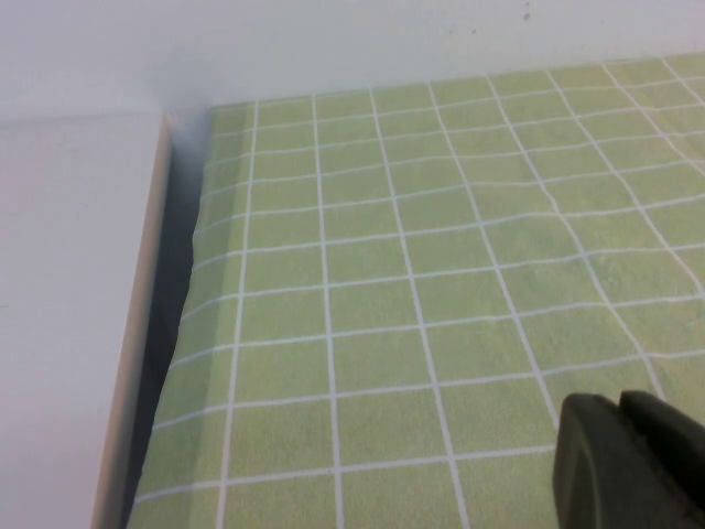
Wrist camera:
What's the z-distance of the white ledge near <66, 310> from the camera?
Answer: About 43.9 cm
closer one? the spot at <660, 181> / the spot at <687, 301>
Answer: The spot at <687, 301>
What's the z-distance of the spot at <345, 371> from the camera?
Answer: About 37.1 cm
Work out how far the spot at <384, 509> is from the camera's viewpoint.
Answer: About 30.3 cm
